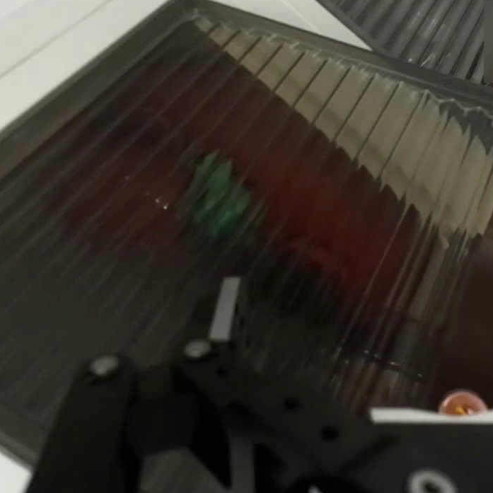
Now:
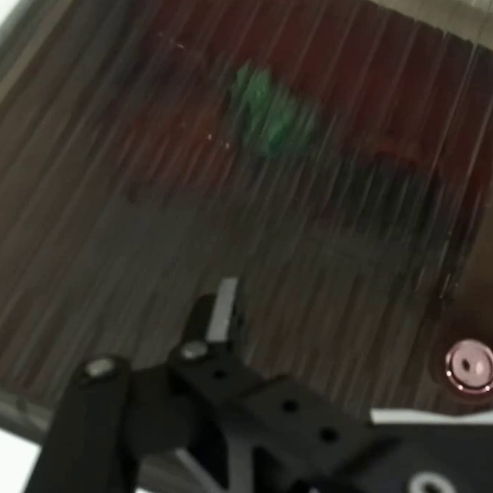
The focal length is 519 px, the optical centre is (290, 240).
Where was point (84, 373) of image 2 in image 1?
on the gripper
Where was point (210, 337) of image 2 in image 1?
on the gripper
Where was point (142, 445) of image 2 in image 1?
on the gripper
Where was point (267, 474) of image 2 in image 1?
on the gripper
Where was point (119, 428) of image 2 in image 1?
on the gripper
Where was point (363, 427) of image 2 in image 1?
on the gripper
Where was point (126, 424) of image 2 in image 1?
on the gripper
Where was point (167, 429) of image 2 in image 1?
on the gripper
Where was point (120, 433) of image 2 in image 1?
on the gripper
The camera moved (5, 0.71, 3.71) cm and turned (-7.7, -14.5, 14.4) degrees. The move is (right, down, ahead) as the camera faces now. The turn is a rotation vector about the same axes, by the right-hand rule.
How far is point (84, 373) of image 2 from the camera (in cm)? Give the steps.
In image 1: it moves with the camera, so can't triangulate
Estimated depth ≈ 10.4 cm
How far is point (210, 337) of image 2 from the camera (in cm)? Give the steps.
In image 1: it moves with the camera, so can't triangulate
Estimated depth ≈ 12.4 cm
